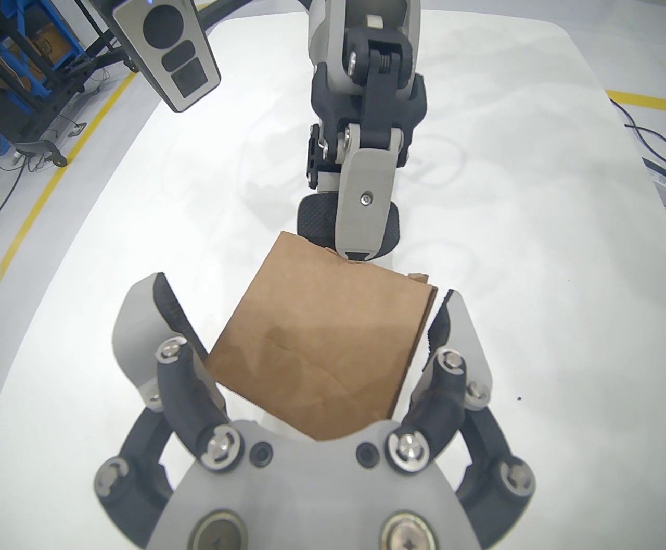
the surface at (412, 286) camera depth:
11.3 cm
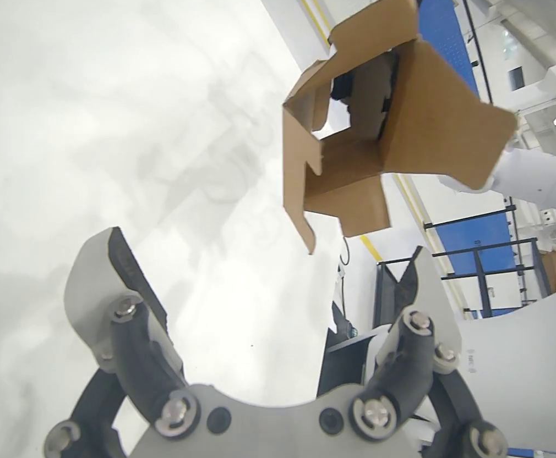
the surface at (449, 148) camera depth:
13.4 cm
